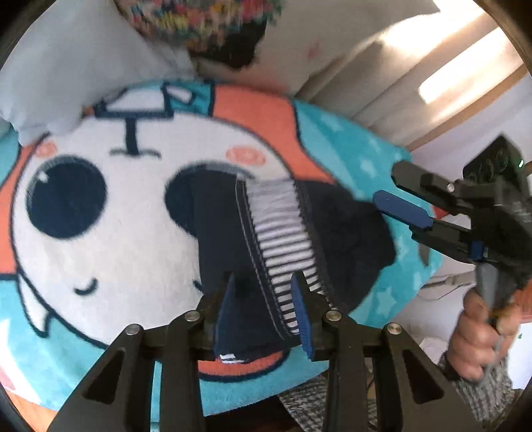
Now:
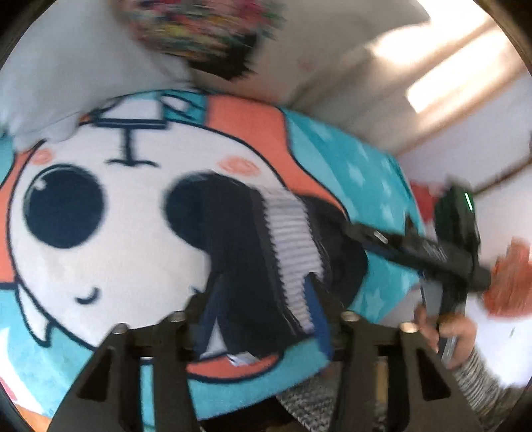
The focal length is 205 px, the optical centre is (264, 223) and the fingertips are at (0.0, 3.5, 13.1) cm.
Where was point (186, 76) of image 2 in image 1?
[189, 66]
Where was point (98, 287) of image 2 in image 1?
[96, 278]
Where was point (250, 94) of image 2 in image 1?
[256, 84]
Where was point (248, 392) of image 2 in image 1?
[248, 391]
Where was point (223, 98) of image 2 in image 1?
[229, 88]
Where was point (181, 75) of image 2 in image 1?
[184, 65]
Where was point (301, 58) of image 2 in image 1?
[307, 47]
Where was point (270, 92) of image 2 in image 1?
[277, 82]
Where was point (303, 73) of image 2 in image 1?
[309, 61]
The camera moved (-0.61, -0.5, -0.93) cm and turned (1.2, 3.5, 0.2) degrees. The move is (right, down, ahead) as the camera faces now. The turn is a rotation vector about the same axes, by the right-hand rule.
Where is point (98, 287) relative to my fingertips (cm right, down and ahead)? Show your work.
Match in image 1: (96, 278)
Lens distortion: large, but it has little effect on this depth
With the camera's turn undone = (96, 278) rotated by (-1.2, -3.5, -0.2) degrees = (73, 286)
Shift in x = 73 - 98 = -25 px
Pixels from centre = 73 - 264 = -191 px
Depth = (focal length × move right - pixels from centre × move ahead) / shift = (205 × (-0.61) - (-191) × (-0.93)) / (-25) = (-125.05 - 177.63) / (-25) = -302.68 / (-25) = 12.1 cm
Right of the camera ≈ -13.7 cm
Down from the camera ≈ 5.3 cm
Offset = (right, down, depth) - fingertips = (-13.7, 5.3, 12.1) - (0.0, 3.5, 13.1) = (-13.7, 1.8, -1.0) cm
Between the fingers? no
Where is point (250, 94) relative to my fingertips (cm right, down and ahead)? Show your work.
Match in image 1: (256, 84)
Lens distortion: too large to triangulate
Depth ≈ 26.6 cm
Right of the camera ≈ -2.1 cm
Down from the camera ≈ -19.5 cm
Offset = (right, down, depth) - fingertips = (-2.1, -19.5, 26.6) - (0.0, 3.5, 13.1) = (-2.1, -23.0, 13.5) cm
Between the fingers? no
